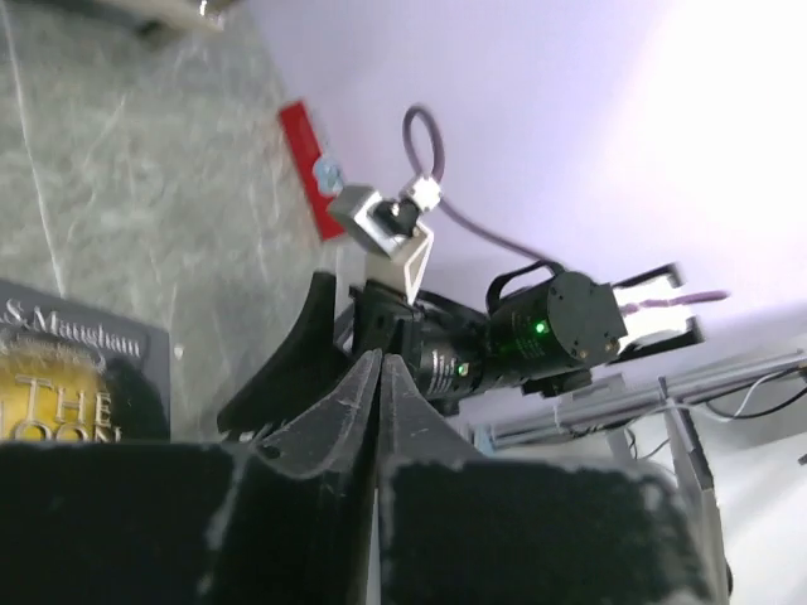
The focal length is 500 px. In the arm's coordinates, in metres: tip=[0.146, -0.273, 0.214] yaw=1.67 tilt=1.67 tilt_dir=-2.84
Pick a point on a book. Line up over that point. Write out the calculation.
Book: at (85, 371)
Spot straight below the gripper: left of the image
Error right in the image ≈ 0.000 m
Error up in the image ≈ 0.076 m
Image right, in the arm's axes = (cos(yaw), sin(yaw)) = (cos(1.67), sin(1.67)) = (-0.099, 0.995)
Image up, in the arm's axes = (-sin(yaw), cos(yaw)) = (-0.995, -0.099)
Move = error right · image right + error up · image up = 0.000 · (-0.099, 0.995) + 0.076 · (-0.995, -0.099) = (-0.076, -0.008) m
Target = tip + move = (0.146, -0.273) + (-0.076, -0.008) = (0.070, -0.281) m
Distance to move = √((-0.076)² + (-0.008)²) = 0.076 m
Lined up before the move (within 0.02 m)? 0.076 ≥ 0.02, so no
